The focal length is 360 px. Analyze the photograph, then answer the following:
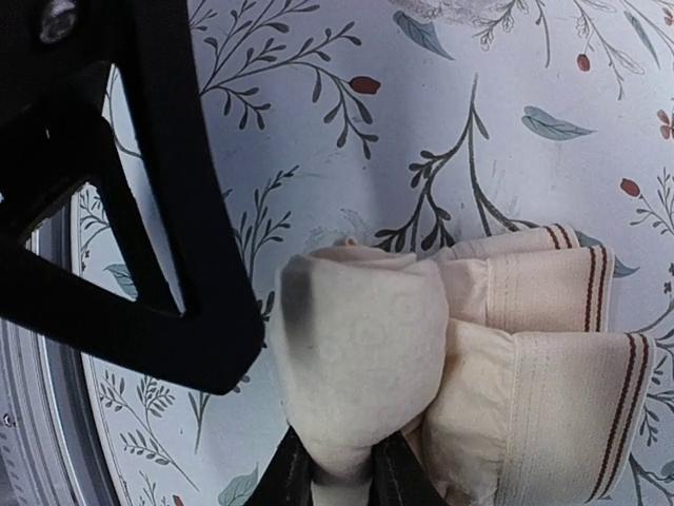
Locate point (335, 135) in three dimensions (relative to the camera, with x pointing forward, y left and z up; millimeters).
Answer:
(120, 1, 40)

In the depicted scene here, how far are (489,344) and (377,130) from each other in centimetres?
7.7

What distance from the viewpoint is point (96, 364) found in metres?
0.140

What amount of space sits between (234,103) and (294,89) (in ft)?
0.086

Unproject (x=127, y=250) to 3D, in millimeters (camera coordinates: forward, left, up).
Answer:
(107, 71, 0)

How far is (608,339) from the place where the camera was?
0.220 feet

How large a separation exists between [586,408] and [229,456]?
121 millimetres

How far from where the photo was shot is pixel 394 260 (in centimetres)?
7.4

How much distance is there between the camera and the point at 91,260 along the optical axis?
5.75 inches

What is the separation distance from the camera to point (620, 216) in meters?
0.092

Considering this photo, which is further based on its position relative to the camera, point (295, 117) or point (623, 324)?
point (295, 117)

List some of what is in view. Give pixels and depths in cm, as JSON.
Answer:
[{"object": "underwear", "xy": [363, 359], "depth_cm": 6.9}, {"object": "striped waistband", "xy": [574, 316], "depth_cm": 8.5}]

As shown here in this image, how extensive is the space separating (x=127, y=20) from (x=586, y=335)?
10.8cm

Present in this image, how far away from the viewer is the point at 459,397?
0.077 metres

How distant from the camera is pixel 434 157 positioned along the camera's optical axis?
0.110 metres

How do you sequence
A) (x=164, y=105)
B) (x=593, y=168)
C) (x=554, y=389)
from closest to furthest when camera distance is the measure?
(x=164, y=105), (x=554, y=389), (x=593, y=168)

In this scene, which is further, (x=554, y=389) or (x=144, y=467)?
(x=144, y=467)

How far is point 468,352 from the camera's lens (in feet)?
0.254
